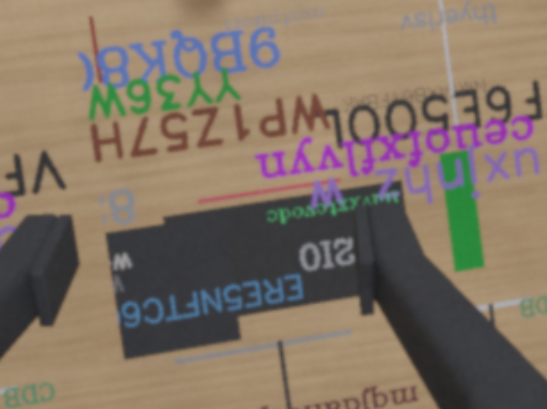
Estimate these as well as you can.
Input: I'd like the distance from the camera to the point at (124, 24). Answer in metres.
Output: 0.400 m
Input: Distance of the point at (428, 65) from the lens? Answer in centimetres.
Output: 41.2 cm
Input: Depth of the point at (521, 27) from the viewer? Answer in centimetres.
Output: 41.3 cm
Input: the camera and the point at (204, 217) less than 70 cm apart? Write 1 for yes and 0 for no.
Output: 1
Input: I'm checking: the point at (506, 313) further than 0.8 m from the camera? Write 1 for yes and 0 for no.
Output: 0
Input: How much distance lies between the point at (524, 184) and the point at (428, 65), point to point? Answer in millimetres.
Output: 77 mm
